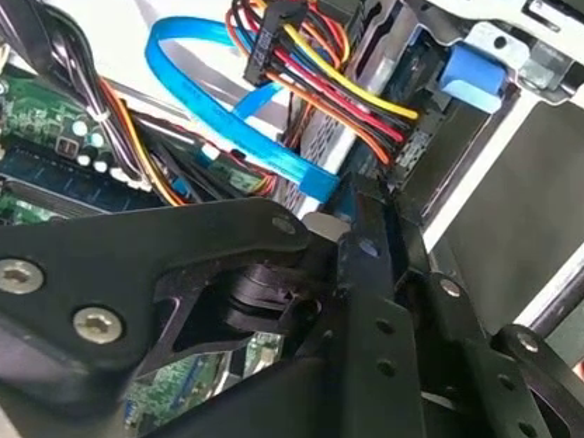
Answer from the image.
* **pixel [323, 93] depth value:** 0.153m
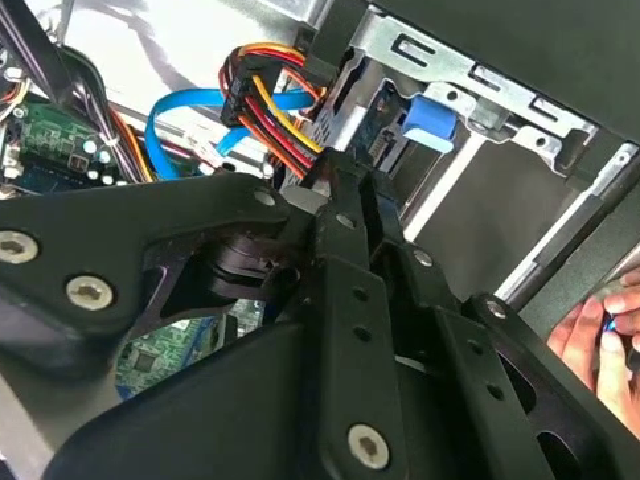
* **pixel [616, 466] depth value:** 0.086m
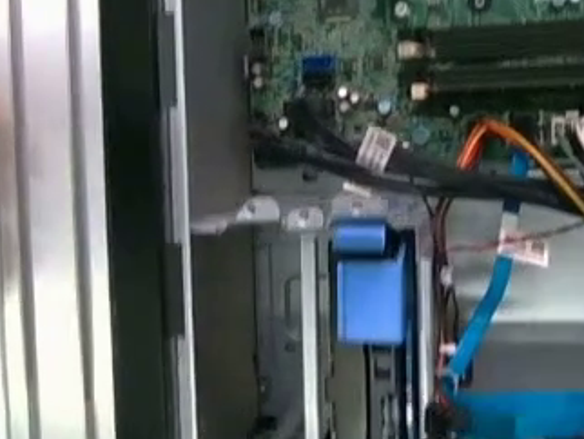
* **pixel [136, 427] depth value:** 0.241m
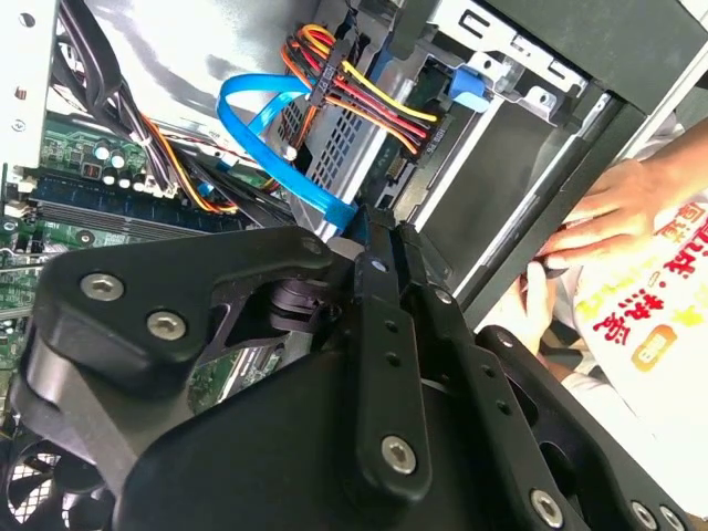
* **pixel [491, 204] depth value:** 0.242m
